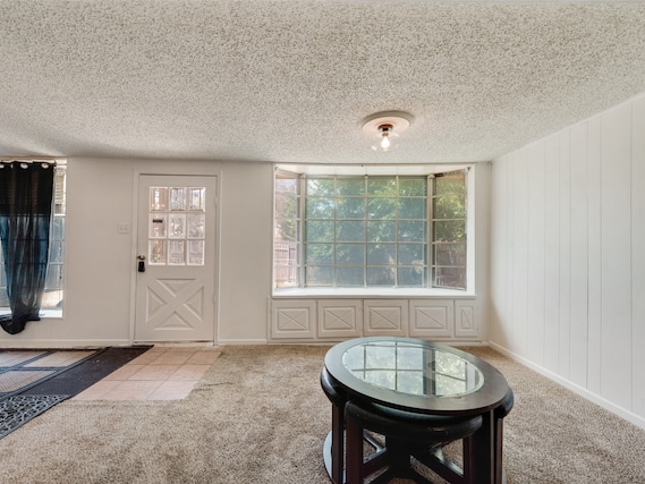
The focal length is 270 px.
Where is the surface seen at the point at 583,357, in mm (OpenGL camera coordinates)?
(2078, -926, -2266)

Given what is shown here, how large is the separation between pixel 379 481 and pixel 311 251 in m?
2.64

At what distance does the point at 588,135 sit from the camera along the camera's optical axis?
224 centimetres

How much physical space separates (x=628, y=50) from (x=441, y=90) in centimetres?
86

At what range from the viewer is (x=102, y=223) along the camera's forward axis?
119 inches

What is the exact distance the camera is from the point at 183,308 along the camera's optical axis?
3119 mm

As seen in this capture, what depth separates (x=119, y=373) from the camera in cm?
238

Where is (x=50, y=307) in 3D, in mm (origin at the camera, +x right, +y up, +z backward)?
(-3290, -791, -3067)

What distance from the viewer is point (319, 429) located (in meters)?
1.73

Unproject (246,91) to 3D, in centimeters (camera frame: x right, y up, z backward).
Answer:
(-51, 99, -174)

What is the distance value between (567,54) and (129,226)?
3999 millimetres

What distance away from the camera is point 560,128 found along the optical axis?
2.41m

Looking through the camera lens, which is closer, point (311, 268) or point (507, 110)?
point (507, 110)

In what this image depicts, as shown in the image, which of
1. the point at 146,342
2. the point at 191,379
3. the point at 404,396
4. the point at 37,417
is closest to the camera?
the point at 404,396

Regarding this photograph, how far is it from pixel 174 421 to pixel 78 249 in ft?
8.17

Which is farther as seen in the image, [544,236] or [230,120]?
[544,236]

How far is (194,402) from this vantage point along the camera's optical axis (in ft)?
6.42

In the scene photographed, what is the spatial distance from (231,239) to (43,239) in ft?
6.98

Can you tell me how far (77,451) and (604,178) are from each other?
12.9 ft

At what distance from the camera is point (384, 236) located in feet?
12.3

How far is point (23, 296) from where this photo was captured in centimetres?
286

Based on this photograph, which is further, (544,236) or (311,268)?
(311,268)

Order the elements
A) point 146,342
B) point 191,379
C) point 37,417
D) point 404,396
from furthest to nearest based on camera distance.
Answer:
point 146,342
point 191,379
point 37,417
point 404,396
